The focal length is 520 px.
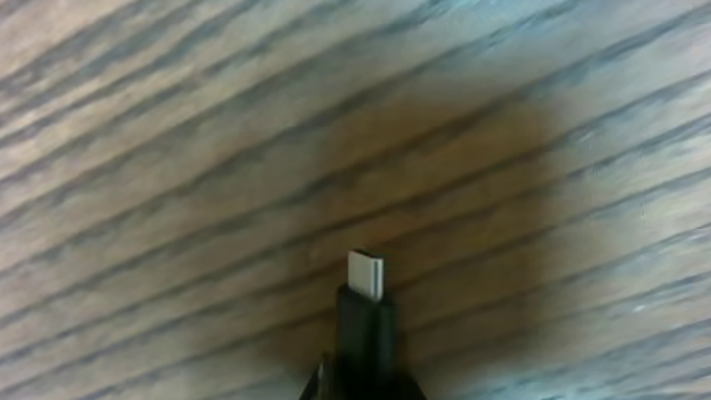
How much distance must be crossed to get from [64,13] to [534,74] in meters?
0.081

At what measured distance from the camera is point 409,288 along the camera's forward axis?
93mm

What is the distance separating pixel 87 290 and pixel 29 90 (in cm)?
3.8

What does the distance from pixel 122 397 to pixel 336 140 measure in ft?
0.221

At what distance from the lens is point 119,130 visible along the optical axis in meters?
0.095

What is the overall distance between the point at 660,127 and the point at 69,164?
0.341 feet

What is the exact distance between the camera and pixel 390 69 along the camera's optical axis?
87 millimetres

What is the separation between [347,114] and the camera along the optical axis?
0.089 metres

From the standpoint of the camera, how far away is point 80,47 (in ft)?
0.307

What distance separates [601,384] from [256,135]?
0.077 metres

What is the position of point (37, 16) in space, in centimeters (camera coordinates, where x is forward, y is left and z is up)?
(9.4, 5.6, 3.2)

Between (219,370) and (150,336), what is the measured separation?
15mm

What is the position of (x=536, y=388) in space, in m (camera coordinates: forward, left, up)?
(0.093, -0.033, -0.035)

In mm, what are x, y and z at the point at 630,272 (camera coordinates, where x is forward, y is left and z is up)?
(87, -48, -13)

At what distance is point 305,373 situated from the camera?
0.323 feet

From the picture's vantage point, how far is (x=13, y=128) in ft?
0.321

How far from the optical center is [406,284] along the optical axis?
93mm

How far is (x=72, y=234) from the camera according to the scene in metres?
0.100
